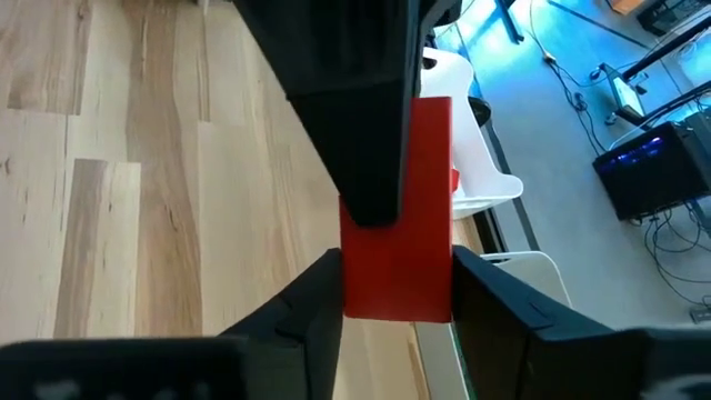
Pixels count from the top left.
What's the z-distance of the surface at x=457, y=298 from the camera, in centimeters? Just the number. 9.1
For this photo, is the surface at x=516, y=106 or the surface at x=248, y=165 closer to the camera? surface at x=248, y=165
Looking from the camera, how much further away is the surface at x=670, y=162 than the surface at x=429, y=266, in centimeters? Just the number. 216.0
Tell me how far it is between the surface at x=516, y=106 and the surface at x=140, y=298. Use centimeters. Just the number. 263.2
